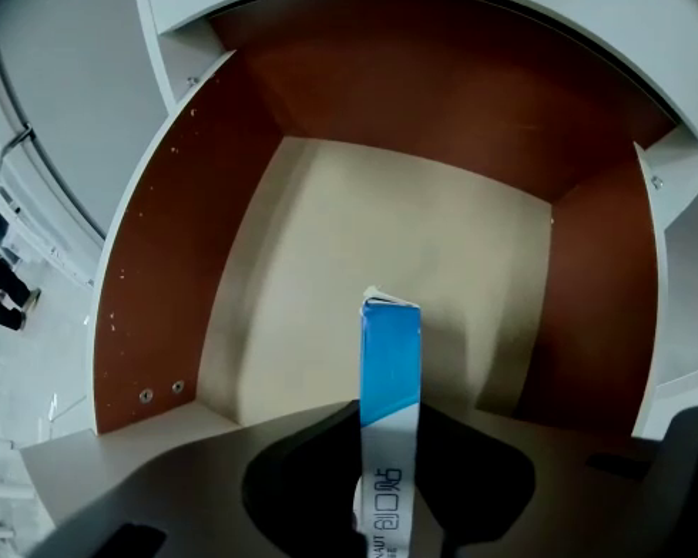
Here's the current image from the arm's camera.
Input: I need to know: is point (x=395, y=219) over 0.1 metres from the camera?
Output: yes
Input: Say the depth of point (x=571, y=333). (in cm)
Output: 9.9 centimetres
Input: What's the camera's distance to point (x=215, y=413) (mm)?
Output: 164 millimetres
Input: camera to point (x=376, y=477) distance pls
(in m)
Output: 0.074 metres
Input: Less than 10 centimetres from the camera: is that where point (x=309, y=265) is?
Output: no
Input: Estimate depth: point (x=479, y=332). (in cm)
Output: 14.9 centimetres
